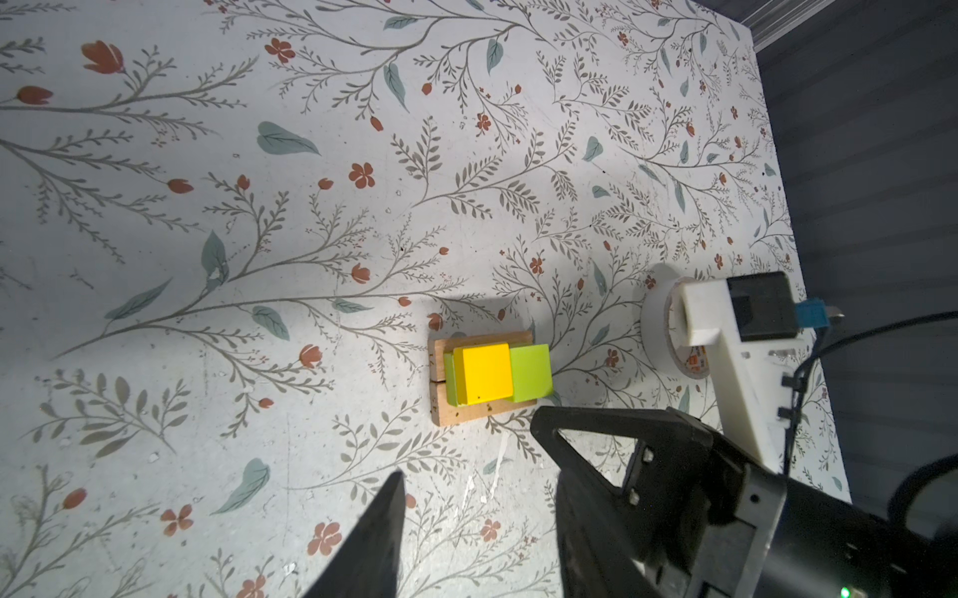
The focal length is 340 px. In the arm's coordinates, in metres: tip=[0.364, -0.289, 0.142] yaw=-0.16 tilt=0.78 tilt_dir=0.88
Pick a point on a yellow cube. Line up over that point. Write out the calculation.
Yellow cube: pixel (487, 374)
Spot straight below the gripper: (382, 426)
Offset right in the picture ≈ 0.048 m
Offset up in the picture ≈ 0.029 m
Picture right, in the arm's axes = (cos(yaw), sin(yaw)) = (cos(-0.16), sin(-0.16)) = (0.987, -0.159)
Picture up, in the arm's axes = (-sin(yaw), cos(yaw)) = (0.159, 0.987)
Move = offset right × picture right + offset up × picture up = 0.048 × (0.987, -0.159) + 0.029 × (0.159, 0.987) = (0.052, 0.021) m
New position = tip + move = (0.364, -0.289) + (0.052, 0.021) = (0.416, -0.268) m
Length of the move = √(0.052² + 0.021²) = 0.056 m
Lined up before the move (within 0.02 m)? 0.056 ≥ 0.02, so no
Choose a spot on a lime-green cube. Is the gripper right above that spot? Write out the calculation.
Lime-green cube: pixel (529, 373)
Spot straight below the gripper: (382, 426)
Offset right in the picture ≈ 0.076 m
Offset up in the picture ≈ 0.030 m
Picture right, in the arm's axes = (cos(yaw), sin(yaw)) = (cos(-0.16), sin(-0.16)) = (0.987, -0.159)
Picture up, in the arm's axes = (-sin(yaw), cos(yaw)) = (0.159, 0.987)
Move = offset right × picture right + offset up × picture up = 0.076 × (0.987, -0.159) + 0.030 × (0.159, 0.987) = (0.080, 0.018) m
New position = tip + move = (0.364, -0.289) + (0.080, 0.018) = (0.444, -0.271) m
Length of the move = √(0.080² + 0.018²) = 0.082 m
Lined up (within 0.02 m)? 0.082 ≥ 0.02, so no
